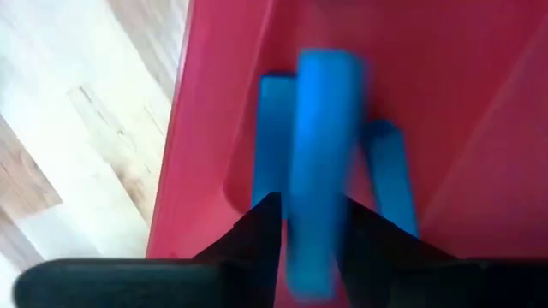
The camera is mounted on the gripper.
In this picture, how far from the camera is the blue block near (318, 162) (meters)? 0.079 meters.
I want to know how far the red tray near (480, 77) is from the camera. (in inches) 4.8 inches.
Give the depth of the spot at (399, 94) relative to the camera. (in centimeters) 12.9 centimeters.
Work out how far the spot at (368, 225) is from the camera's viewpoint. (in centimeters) 7.4 centimeters.
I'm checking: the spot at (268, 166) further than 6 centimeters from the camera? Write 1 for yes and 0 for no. 1
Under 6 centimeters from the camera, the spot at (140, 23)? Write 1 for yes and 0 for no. 0
